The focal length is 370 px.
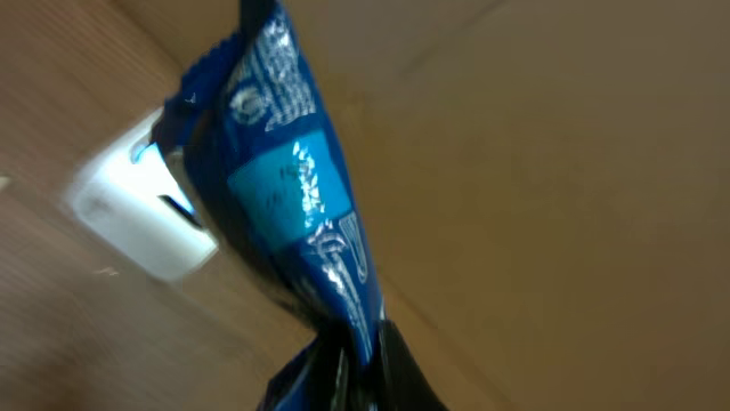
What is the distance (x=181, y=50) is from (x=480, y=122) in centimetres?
28.6

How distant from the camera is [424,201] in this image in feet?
1.23

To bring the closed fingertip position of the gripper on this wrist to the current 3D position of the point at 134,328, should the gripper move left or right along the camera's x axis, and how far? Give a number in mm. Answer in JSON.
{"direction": "left", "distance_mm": 164}

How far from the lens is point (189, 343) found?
28.5 cm

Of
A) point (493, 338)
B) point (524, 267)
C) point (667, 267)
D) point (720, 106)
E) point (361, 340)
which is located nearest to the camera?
point (361, 340)

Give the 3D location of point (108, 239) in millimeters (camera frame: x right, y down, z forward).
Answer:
(-187, 26, 272)

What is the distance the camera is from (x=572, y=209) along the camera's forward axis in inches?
12.51

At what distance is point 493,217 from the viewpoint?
35.7 centimetres

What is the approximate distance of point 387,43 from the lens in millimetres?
282

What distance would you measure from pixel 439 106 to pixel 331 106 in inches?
3.91

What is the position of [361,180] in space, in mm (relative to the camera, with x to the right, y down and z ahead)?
(0, -24, 388)

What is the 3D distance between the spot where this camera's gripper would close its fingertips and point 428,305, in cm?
40.2

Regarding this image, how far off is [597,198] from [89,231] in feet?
1.29

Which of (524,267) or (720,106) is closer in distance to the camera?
(720,106)

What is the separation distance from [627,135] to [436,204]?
168mm

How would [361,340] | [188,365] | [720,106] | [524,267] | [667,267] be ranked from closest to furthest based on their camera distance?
[361,340]
[720,106]
[188,365]
[667,267]
[524,267]

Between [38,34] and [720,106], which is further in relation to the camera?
[38,34]

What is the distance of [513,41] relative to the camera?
0.25 meters

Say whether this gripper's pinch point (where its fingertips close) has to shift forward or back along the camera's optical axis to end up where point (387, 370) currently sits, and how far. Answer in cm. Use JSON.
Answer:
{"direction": "back", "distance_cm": 2.9}

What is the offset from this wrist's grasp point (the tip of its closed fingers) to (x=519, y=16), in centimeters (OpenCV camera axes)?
(10.2, -15.6, 14.3)

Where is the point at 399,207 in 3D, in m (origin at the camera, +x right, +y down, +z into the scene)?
(0.041, 0.004, 0.393)

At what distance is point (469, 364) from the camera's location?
0.50 metres

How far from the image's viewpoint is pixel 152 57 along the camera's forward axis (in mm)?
342

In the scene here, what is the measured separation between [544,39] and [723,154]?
0.14 m

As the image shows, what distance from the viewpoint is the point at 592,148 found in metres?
0.28

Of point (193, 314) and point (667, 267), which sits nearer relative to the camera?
point (193, 314)

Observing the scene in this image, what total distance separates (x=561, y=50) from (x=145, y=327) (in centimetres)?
34.9
